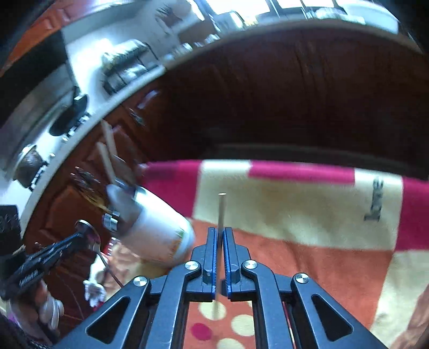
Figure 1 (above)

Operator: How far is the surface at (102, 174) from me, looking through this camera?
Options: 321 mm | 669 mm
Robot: 669 mm
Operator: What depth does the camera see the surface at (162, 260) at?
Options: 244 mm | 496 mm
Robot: 244 mm
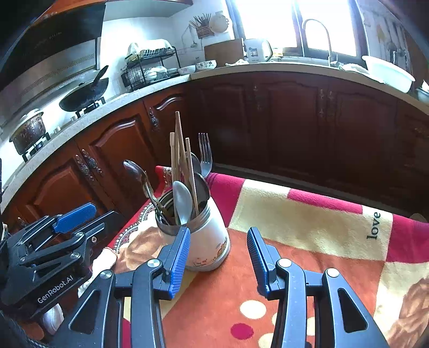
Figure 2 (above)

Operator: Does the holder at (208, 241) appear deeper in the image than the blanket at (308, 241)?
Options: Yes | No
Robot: No
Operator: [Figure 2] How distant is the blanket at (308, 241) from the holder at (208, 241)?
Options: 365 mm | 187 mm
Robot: 187 mm
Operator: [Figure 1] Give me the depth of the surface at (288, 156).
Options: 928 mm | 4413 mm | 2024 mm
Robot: 928 mm
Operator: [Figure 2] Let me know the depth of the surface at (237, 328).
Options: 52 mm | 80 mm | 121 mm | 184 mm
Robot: 184 mm
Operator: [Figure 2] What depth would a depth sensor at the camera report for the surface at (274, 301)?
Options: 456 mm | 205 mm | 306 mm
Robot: 205 mm
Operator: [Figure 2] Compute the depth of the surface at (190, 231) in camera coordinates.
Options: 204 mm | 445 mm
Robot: 204 mm
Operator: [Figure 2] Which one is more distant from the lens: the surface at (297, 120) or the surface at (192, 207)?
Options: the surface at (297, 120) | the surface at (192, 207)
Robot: the surface at (297, 120)
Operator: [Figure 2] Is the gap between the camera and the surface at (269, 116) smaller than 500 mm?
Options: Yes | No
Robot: No
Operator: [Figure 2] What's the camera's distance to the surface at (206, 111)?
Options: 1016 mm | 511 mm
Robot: 1016 mm
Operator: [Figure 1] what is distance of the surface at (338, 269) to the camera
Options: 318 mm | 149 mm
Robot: 149 mm
